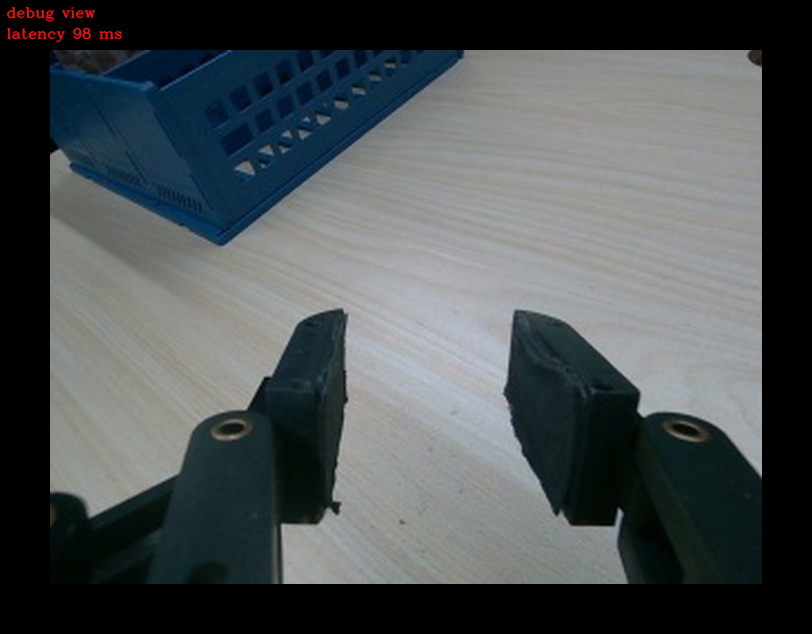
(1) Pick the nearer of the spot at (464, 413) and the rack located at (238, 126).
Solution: spot at (464, 413)
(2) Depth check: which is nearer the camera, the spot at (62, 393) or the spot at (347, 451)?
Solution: spot at (347, 451)
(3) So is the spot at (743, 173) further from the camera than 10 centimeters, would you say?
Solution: Yes
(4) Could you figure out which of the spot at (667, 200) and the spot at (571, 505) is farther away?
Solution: spot at (667, 200)
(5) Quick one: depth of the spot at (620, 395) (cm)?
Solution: 6.9
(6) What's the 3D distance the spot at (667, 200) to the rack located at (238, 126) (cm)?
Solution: 23.1
